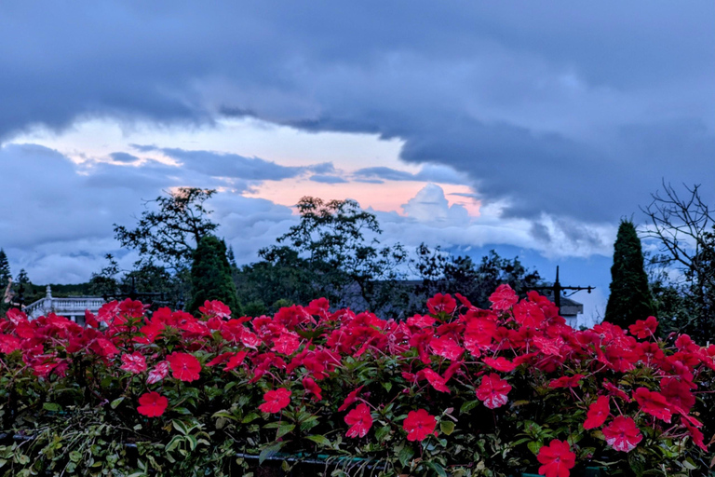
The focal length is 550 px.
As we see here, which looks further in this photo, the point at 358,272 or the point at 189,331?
the point at 358,272

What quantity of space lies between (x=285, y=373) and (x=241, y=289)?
14328 mm

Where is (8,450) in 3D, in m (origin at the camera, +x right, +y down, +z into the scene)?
(-1.43, 0.87, 2.26)

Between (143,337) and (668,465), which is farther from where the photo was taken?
(143,337)

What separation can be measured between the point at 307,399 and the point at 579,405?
0.97 m

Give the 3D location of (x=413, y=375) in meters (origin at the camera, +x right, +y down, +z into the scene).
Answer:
(0.20, 0.48, 1.95)

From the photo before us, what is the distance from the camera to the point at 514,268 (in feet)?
35.3

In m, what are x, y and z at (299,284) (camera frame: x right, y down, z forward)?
(-1.43, 1.13, 13.58)

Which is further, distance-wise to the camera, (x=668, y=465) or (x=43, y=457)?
(x=43, y=457)

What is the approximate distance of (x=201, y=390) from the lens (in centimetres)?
220

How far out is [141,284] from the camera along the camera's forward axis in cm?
1559

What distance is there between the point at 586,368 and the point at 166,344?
5.75ft

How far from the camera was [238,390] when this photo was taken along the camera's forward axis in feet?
7.17

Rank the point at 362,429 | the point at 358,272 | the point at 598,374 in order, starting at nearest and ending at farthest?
1. the point at 362,429
2. the point at 598,374
3. the point at 358,272

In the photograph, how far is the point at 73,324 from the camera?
7.55ft

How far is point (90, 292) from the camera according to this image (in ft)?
65.0

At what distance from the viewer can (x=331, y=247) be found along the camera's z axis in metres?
13.8

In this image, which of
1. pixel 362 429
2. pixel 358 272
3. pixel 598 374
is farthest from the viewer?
pixel 358 272

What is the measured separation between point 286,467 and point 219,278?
7.75 metres

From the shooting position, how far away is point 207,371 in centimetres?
224

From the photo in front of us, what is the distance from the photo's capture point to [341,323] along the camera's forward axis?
2822 mm

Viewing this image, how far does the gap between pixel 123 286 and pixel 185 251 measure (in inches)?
87.2

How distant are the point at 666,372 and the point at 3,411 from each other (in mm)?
2757
